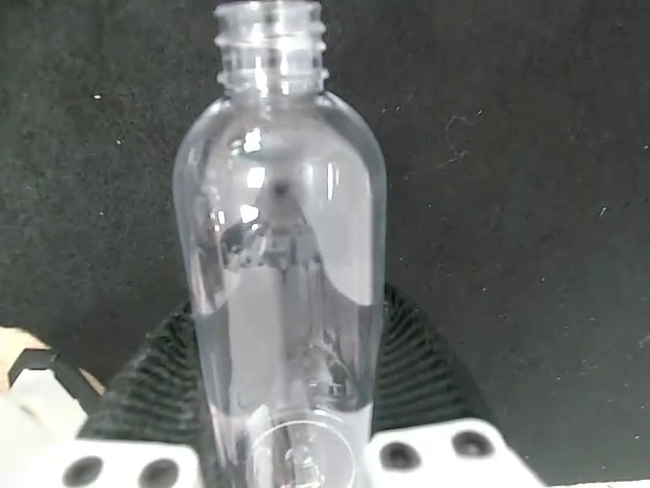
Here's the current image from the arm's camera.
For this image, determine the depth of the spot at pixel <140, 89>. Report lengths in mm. ~136 millimeters
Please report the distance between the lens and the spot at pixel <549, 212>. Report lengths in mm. ~169 millimeters
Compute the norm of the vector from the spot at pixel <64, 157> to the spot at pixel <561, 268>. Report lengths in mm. ~179 millimeters
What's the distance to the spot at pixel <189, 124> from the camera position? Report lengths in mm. ~142 millimeters
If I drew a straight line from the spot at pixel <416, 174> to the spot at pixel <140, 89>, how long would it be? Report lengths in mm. ~91 millimeters
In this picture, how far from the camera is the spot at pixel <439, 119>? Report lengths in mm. ~151 millimeters
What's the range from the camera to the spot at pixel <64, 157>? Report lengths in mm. ~141 millimeters
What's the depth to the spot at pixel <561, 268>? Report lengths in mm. ~179 millimeters
